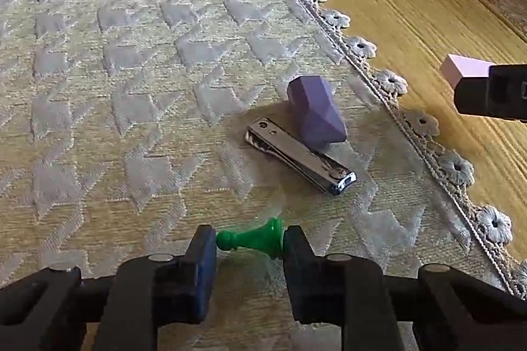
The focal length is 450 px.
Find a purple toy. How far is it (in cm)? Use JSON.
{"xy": [318, 120], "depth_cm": 20.9}
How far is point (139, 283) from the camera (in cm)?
8.7
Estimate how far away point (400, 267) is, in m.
0.172
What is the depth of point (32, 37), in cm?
25.9
